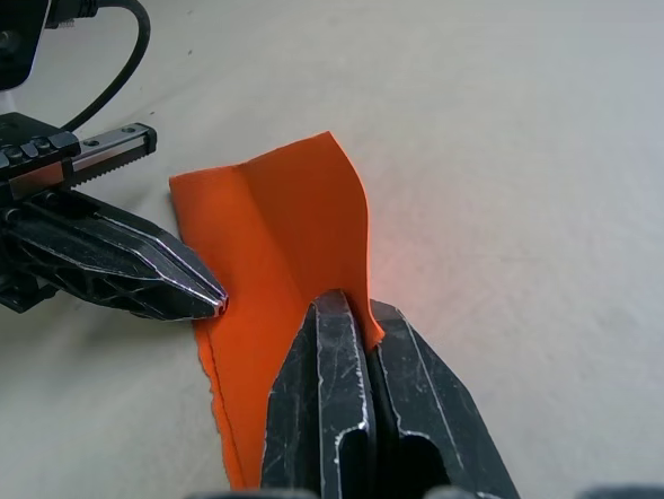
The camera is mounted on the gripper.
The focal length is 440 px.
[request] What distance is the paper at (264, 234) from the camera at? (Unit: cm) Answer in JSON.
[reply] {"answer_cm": 14.5}
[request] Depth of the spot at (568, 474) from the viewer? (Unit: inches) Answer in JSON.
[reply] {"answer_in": 3.3}
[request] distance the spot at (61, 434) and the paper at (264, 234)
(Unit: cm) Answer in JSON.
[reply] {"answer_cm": 8.9}
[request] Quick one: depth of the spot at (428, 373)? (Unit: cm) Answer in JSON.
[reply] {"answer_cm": 6.9}
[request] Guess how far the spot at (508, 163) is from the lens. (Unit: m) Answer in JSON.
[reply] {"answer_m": 0.134}
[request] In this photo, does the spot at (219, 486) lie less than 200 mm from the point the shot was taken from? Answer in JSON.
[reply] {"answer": true}
